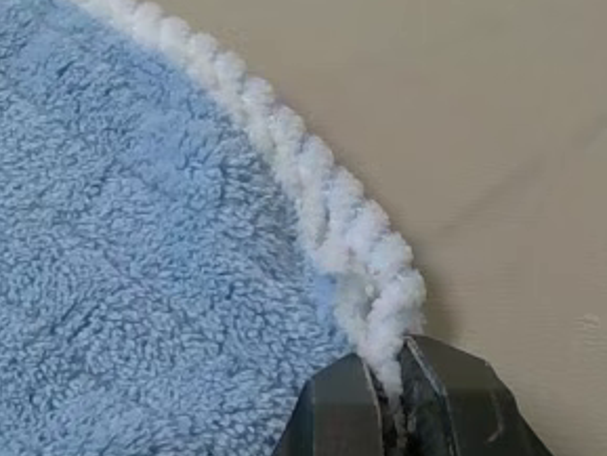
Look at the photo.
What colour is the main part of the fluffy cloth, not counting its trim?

The main part of the cloth is light blue.

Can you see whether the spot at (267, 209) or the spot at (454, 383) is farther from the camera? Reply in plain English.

Between the spot at (267, 209) and the spot at (454, 383), the one lying at greater depth is the spot at (267, 209).

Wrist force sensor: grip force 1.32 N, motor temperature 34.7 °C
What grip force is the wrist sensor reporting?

The wrist sensor reports a grip force of 1.32 N.

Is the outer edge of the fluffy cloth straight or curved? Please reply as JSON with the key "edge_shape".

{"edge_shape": "curved"}

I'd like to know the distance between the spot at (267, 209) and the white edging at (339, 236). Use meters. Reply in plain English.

In the real scene, the spot at (267, 209) and the white edging at (339, 236) are separated by 0.011 metres, point to point.

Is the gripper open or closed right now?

Closed on the cloth's trim

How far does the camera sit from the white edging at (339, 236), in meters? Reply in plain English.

Relative to the camera, the white edging at (339, 236) sits at a depth of 0.105 metres.

